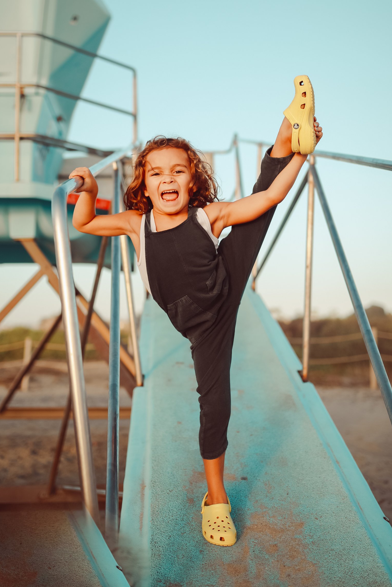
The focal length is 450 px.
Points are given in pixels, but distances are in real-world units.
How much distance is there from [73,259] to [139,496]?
9.47 feet

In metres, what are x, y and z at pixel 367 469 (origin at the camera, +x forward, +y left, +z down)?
(3.71, -1.41, 1.44)

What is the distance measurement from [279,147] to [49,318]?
15298 mm

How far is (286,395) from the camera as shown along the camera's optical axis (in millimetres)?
1517

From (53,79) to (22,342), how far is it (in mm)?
7280

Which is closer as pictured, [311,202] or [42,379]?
[311,202]

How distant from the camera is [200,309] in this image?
3.42ft

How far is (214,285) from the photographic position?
1043mm

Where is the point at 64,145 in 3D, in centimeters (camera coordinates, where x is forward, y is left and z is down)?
(296, 88, -99)

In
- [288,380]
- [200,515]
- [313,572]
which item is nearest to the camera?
[313,572]

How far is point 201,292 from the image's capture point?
1036mm

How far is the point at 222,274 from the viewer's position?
1.06 metres

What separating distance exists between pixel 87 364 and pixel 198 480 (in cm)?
1038

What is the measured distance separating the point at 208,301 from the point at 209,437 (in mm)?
315

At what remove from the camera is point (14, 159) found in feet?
9.76

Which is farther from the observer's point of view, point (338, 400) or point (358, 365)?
point (358, 365)

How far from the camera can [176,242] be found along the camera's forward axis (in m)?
1.05

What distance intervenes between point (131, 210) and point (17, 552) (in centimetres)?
158

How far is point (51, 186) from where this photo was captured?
9.54 ft

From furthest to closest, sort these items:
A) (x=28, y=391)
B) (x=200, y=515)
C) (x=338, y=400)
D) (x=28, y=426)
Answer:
(x=28, y=391) → (x=338, y=400) → (x=28, y=426) → (x=200, y=515)

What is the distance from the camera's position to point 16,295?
319cm

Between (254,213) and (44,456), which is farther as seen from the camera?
(44,456)

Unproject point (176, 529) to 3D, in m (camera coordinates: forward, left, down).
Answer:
(0.99, 0.04, 0.52)
